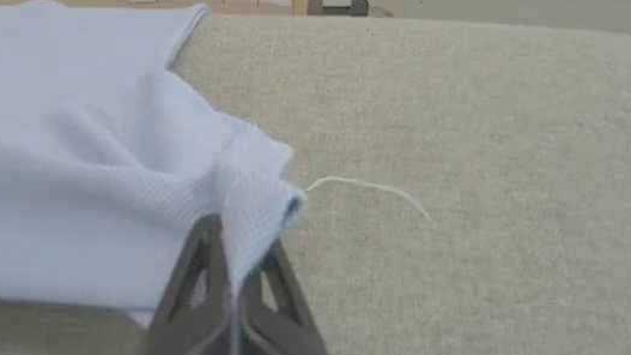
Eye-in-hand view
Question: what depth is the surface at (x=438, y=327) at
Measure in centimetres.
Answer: 20.4 centimetres from the camera.

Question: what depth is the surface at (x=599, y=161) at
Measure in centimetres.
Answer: 26.8 centimetres from the camera.

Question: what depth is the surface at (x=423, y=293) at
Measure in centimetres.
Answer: 21.1 centimetres from the camera.

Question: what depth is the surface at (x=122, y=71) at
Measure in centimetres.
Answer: 26.6 centimetres from the camera.

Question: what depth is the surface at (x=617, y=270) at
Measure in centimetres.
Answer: 23.0 centimetres from the camera.

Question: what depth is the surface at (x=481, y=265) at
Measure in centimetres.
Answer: 22.2 centimetres from the camera.

